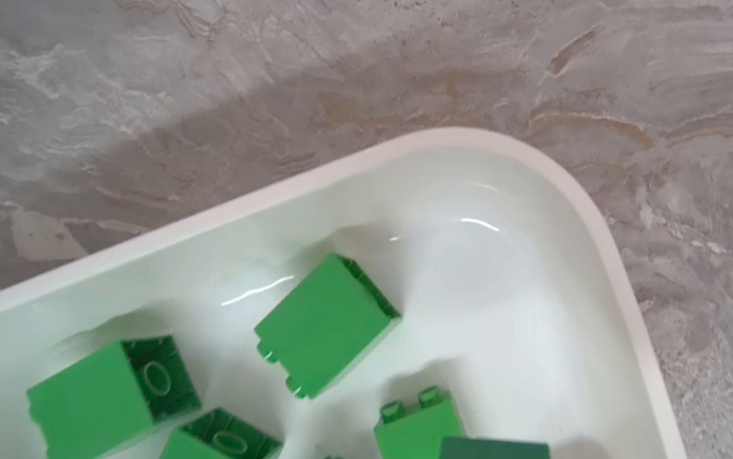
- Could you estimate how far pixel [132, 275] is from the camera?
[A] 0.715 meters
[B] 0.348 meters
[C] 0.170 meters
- [C] 0.170 meters
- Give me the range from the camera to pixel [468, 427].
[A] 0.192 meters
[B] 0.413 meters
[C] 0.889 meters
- [A] 0.192 meters
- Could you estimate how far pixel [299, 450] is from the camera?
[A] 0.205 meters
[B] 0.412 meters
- [A] 0.205 meters
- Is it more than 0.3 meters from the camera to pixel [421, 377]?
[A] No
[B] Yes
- [A] No
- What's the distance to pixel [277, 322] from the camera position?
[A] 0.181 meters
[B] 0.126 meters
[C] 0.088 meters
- [A] 0.181 meters
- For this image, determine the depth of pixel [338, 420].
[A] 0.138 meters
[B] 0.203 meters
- [B] 0.203 meters
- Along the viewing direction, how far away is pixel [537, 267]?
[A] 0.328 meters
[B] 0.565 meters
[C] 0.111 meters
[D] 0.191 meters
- [D] 0.191 meters
